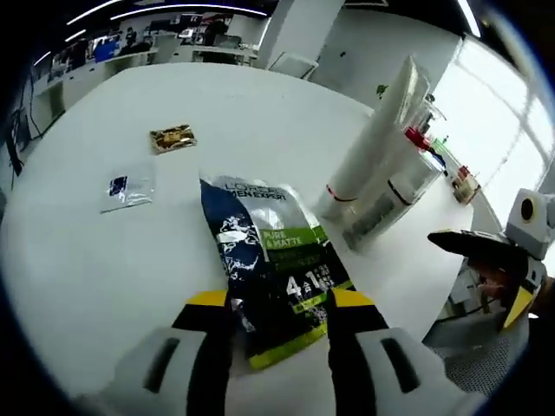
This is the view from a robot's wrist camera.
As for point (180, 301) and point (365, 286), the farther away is point (365, 286).
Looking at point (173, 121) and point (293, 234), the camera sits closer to point (293, 234).
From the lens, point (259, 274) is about five inches away.
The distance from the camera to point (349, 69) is eighty-eight inches.
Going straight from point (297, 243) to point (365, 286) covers three inches.
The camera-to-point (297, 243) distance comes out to six inches.
